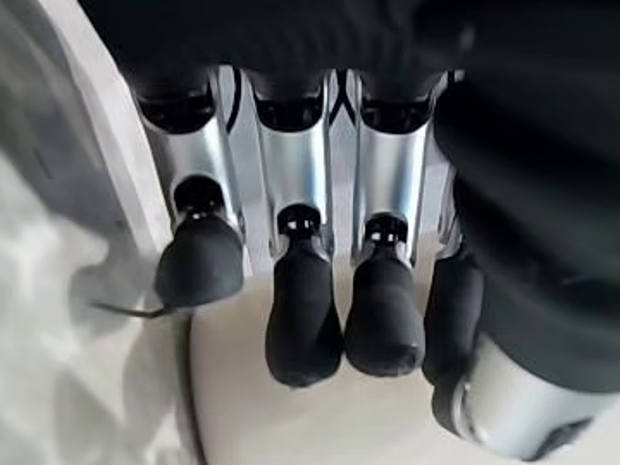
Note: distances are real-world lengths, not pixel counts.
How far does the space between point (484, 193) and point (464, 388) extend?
50 mm

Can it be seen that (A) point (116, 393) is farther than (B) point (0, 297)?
Yes

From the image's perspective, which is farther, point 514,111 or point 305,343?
point 305,343

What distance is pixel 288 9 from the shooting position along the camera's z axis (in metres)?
0.073

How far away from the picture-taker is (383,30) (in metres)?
0.073

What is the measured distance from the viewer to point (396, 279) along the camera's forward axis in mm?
128

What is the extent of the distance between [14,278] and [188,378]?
0.272ft

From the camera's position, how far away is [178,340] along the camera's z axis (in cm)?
16.3

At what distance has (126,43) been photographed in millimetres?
81

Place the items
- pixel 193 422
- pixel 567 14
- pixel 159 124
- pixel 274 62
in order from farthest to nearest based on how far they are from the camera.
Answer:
1. pixel 193 422
2. pixel 159 124
3. pixel 274 62
4. pixel 567 14

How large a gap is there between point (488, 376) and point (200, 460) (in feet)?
0.347

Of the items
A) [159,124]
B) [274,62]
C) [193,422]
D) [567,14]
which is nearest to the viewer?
[567,14]

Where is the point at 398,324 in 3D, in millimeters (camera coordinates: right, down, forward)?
(20, 21, 117)

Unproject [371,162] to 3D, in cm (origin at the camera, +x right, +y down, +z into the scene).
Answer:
(1.4, -1.6, 12.7)

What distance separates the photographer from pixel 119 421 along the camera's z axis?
11.7 centimetres

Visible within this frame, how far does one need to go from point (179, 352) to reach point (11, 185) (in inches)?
2.98

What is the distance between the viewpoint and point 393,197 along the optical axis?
0.131 meters

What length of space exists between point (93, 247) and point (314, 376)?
5.7 centimetres

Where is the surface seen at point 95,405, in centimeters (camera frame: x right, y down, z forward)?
(-4.3, 3.5, 10.9)

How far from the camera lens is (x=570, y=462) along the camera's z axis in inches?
5.82

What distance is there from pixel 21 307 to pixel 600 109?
8.8 cm

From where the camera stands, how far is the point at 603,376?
71 mm

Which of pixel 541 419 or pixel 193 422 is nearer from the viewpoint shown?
pixel 541 419
